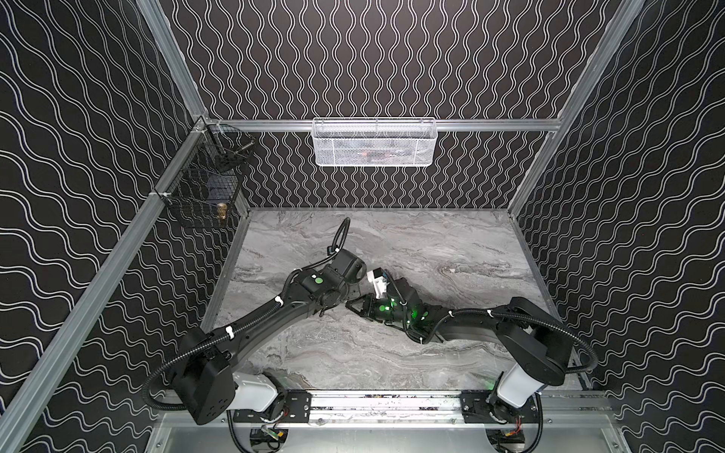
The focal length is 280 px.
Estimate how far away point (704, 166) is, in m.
0.536
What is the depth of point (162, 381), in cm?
76.8
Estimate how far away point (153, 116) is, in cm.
72.8
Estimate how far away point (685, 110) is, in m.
0.570
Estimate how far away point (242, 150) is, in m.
0.928
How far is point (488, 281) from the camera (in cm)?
100.9
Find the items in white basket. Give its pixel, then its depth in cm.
(372, 156), 90.8 cm
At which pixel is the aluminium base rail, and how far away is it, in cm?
(387, 406), 76.9 cm
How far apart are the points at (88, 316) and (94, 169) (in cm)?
28.6
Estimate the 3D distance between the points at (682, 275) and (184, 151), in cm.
125.2
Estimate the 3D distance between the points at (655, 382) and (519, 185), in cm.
75.6
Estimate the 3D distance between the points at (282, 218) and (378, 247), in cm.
42.8
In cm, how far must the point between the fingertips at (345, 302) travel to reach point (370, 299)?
11.2
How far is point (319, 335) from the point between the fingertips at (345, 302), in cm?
16.0
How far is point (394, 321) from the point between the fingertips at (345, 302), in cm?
16.4
